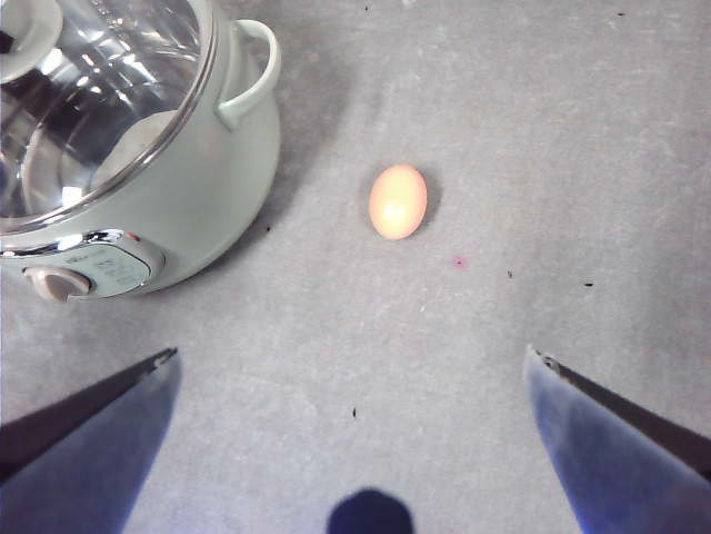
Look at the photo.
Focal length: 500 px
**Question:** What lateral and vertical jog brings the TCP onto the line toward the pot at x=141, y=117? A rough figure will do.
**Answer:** Left 197 mm, up 33 mm.

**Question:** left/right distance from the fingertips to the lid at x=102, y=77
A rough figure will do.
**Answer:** Left 213 mm.

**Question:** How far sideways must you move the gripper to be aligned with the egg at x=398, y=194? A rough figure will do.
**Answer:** Right 25 mm.

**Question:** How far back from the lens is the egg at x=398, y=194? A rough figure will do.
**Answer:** ~361 mm.

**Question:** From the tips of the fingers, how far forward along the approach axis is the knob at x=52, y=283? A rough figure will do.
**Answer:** ~180 mm.

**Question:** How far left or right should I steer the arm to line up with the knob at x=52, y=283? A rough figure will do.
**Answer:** Left 198 mm.

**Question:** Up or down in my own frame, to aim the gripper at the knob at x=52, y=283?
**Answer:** Down.

